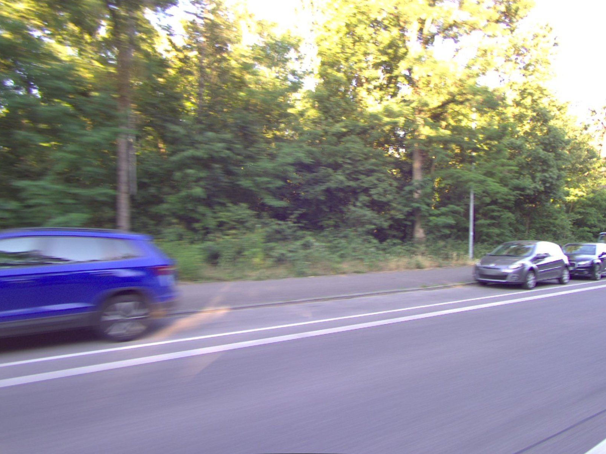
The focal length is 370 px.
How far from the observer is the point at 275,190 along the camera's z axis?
19035 mm

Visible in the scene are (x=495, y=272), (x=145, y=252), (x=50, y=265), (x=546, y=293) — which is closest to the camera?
(x=50, y=265)

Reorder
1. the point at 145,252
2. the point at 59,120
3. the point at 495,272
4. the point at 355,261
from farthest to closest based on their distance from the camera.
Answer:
1. the point at 355,261
2. the point at 495,272
3. the point at 59,120
4. the point at 145,252

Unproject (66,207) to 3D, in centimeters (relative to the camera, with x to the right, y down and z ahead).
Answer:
(-719, -58, 1137)

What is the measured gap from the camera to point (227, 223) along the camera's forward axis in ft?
47.7

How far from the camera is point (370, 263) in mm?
15117

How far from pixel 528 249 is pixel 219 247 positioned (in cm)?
1015

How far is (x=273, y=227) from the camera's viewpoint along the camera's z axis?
15.4 meters

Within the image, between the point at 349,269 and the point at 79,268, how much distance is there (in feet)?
33.6

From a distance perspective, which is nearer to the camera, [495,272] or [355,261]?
[495,272]

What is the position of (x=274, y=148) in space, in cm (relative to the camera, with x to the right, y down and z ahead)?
(-123, -332, 1634)

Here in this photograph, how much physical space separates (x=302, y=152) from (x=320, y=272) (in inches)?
203

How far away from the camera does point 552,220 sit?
2725 cm

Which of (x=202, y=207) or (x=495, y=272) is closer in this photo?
(x=495, y=272)

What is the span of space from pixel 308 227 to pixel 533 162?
15.2m

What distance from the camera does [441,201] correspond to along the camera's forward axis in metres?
22.6

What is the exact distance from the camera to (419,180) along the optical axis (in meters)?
17.5

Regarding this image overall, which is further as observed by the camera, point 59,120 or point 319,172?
point 319,172

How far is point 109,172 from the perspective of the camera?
13.7 meters

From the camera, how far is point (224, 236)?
14882 mm

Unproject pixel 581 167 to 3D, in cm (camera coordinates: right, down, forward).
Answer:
(2391, -490, 3194)

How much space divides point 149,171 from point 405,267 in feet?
34.6

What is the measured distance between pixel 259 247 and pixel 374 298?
5.51 metres
